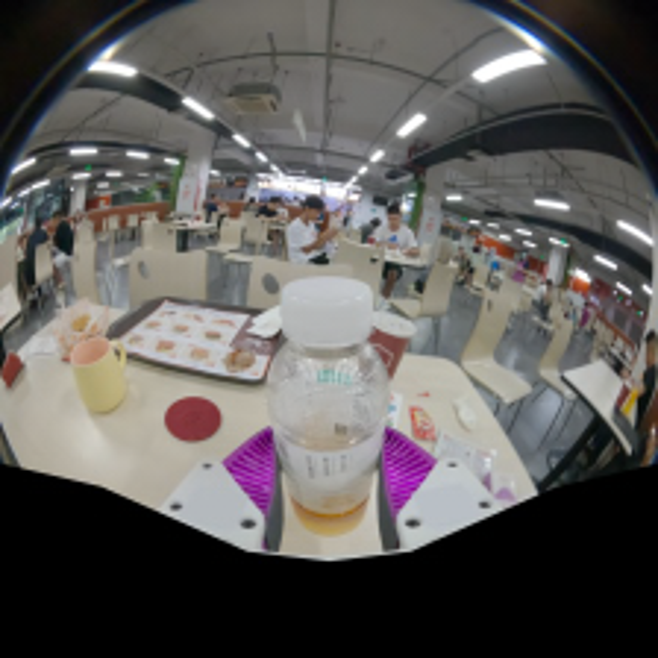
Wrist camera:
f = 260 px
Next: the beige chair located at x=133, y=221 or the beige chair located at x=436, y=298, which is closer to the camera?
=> The beige chair located at x=436, y=298.
